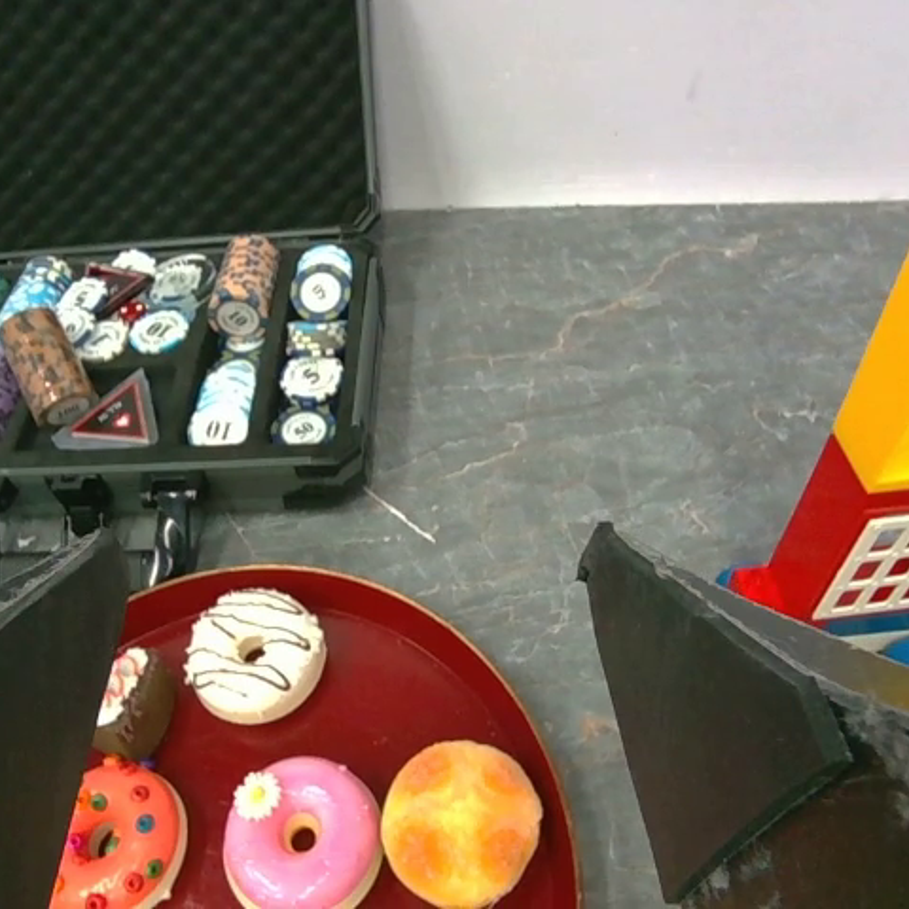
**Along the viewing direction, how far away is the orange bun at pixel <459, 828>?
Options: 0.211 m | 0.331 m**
0.331 m

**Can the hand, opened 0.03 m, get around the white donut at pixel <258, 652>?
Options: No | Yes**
No

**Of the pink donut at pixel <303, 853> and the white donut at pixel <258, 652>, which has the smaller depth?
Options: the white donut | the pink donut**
the pink donut

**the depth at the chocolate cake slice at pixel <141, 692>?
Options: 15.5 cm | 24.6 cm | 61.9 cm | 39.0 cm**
39.0 cm

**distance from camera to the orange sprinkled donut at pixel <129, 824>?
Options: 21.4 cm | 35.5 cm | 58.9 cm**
35.5 cm

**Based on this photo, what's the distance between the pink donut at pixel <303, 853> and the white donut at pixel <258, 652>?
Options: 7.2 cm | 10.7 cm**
10.7 cm

